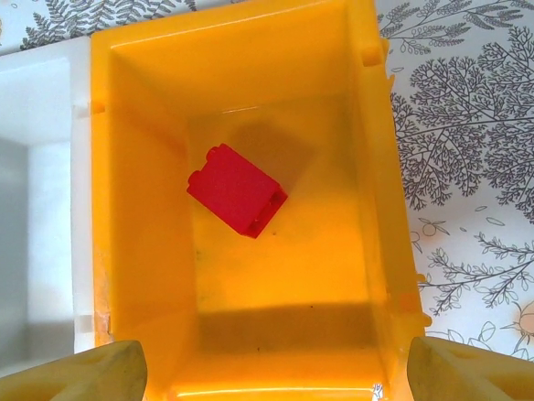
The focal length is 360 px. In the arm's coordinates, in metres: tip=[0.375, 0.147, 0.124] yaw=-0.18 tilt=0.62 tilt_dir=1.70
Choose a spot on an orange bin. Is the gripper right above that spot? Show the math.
Orange bin: at (291, 320)
Where the gripper would land: (316, 312)
Error right in the picture ≈ -0.014 m
Error up in the picture ≈ -0.005 m
Picture right, in the arm's axes = (cos(yaw), sin(yaw)) = (cos(-0.18), sin(-0.18)) = (0.984, -0.179)
Picture up, in the arm's axes = (-sin(yaw), cos(yaw)) = (0.179, 0.984)
Move = error right × picture right + error up × picture up = -0.014 × (0.984, -0.179) + (-0.005) × (0.179, 0.984) = (-0.015, -0.002) m
Goal = tip + move = (0.375, 0.147) + (-0.015, -0.002) = (0.360, 0.145) m
Length of the move = √((-0.015)² + (-0.002)²) = 0.015 m
Lined up (within 0.02 m)? 0.015 < 0.02, so yes
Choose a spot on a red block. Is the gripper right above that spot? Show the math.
Red block: at (229, 187)
Where the gripper would land: (316, 312)
Error right in the picture ≈ -0.038 m
Error up in the picture ≈ 0.065 m
Picture right, in the arm's axes = (cos(yaw), sin(yaw)) = (cos(-0.18), sin(-0.18)) = (0.984, -0.179)
Picture up, in the arm's axes = (-sin(yaw), cos(yaw)) = (0.179, 0.984)
Move = error right × picture right + error up × picture up = -0.038 × (0.984, -0.179) + 0.065 × (0.179, 0.984) = (-0.026, 0.071) m
Goal = tip + move = (0.375, 0.147) + (-0.026, 0.071) = (0.349, 0.218) m
Length of the move = √((-0.026)² + 0.071²) = 0.076 m
Lined up (within 0.02 m)? 0.076 ≥ 0.02, so no
